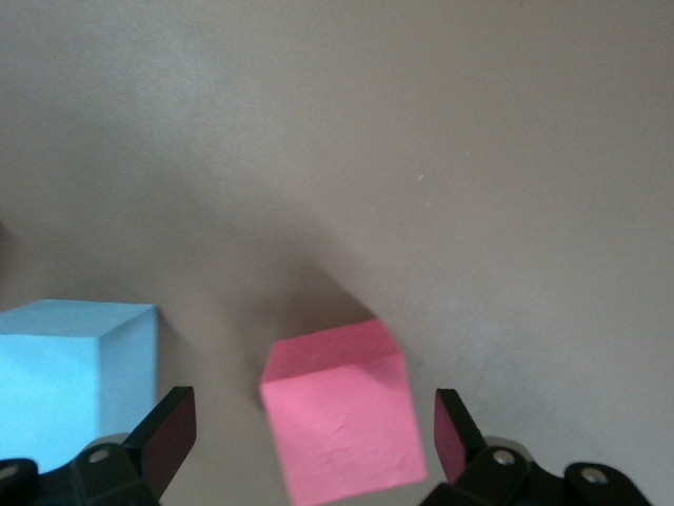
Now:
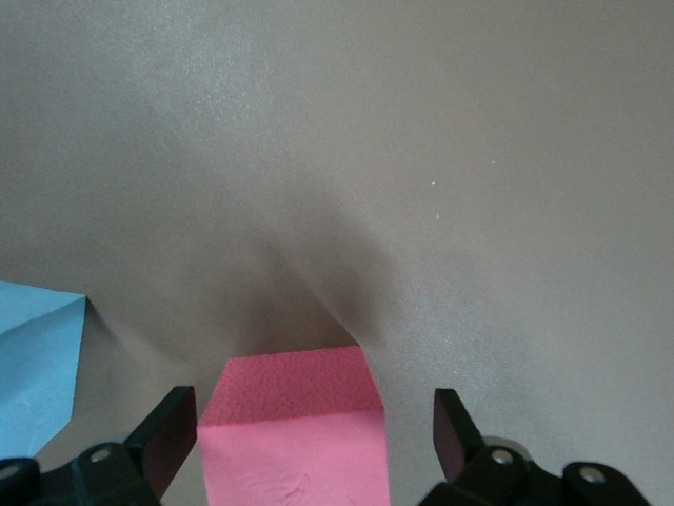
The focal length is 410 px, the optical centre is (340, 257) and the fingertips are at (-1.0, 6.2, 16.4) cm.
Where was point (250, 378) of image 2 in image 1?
[293, 352]
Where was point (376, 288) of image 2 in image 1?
[386, 272]
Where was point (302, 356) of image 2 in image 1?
[333, 332]
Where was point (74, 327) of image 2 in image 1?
[149, 330]
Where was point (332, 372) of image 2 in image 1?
[358, 339]
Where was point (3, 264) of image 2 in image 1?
[90, 287]
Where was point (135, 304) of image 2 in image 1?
[194, 307]
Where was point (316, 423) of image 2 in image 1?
[349, 371]
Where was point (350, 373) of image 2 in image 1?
[372, 337]
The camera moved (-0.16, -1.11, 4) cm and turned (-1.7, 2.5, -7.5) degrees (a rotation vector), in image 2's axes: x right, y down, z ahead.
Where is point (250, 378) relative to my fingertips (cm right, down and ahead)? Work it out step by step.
Same point in image 1: (293, 352)
Lens distortion: small
Without the rotation = (293, 352) rotated by (1.7, -2.5, 7.5) degrees = (264, 332)
Shift in y = 332 - 378 = -46 px
Pixels from centre = 332 - 257 = 75 px
Depth = (focal length * move down - pixels from centre * move ahead) / shift = (410 * (-1.11) - 75 * 4) / (-46) = (-455.1 - 300) / (-46) = -755.1 / (-46) = 16.4 cm
Right of the camera = (x - centre x) * depth / focal length = (250 - 340) * 16.4 / 410 = -3.6 cm
Down from the camera = (y - centre y) * depth / focal length = (378 - 257) * 16.4 / 410 = 4.8 cm
Offset = (right, down, depth) - fingertips = (-3.6, 4.8, 16.4) - (-1.0, 6.2, 16.4) = (-2.6, -1.4, 0.0) cm
Between the fingers? maybe
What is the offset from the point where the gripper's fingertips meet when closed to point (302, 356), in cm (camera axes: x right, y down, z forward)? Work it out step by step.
Same point in image 1: (333, 332)
Lens distortion: small
Without the rotation = (333, 332) rotated by (1.7, -2.5, 7.5) degrees = (306, 317)
Shift in y = 317 - 356 = -39 px
Pixels from centre = 317 - 257 = 60 px
Depth = (focal length * move down - pixels from centre * move ahead) / shift = (410 * (-1.11) - 60 * 4) / (-39) = (-455.1 - 240) / (-39) = -695.1 / (-39) = 17.8 cm
Right of the camera = (x - centre x) * depth / focal length = (302 - 340) * 17.8 / 410 = -1.6 cm
Down from the camera = (y - centre y) * depth / focal length = (356 - 257) * 17.8 / 410 = 4.3 cm
Offset = (right, down, depth) - fingertips = (-1.6, 4.3, 17.8) - (-1.0, 6.2, 16.4) = (-0.6, -1.9, 1.4) cm
Between the fingers? no
